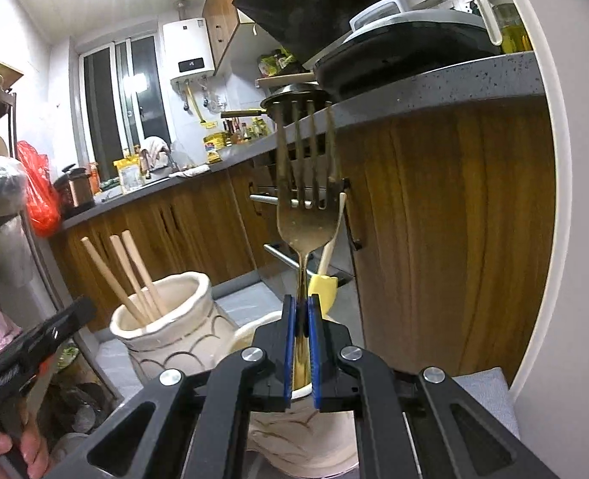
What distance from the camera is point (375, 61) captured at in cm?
28.1

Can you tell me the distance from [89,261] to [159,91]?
1468mm

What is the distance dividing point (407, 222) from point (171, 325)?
0.370 m

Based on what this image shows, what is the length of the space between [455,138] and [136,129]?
221.3 centimetres

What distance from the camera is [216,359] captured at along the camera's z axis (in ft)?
0.480

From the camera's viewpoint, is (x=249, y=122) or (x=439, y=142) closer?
(x=439, y=142)

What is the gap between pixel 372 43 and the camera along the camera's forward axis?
0.867 feet

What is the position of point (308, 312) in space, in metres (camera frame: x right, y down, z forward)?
(0.006, 0.031, 0.110)

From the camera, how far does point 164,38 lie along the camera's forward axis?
1.374 meters

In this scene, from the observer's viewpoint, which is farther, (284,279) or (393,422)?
(284,279)

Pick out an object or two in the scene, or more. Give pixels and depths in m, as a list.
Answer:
- smaller ceramic holder (302, 446): 0.115 m

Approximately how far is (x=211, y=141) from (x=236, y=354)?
185.5 cm

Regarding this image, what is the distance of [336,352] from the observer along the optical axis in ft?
0.271

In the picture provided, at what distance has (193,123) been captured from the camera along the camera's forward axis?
5.792 ft

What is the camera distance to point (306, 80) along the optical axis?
66.8cm

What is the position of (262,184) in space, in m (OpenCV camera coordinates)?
(-0.121, -0.209, 0.975)

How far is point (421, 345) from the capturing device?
0.449 metres

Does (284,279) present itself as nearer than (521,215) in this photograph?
No
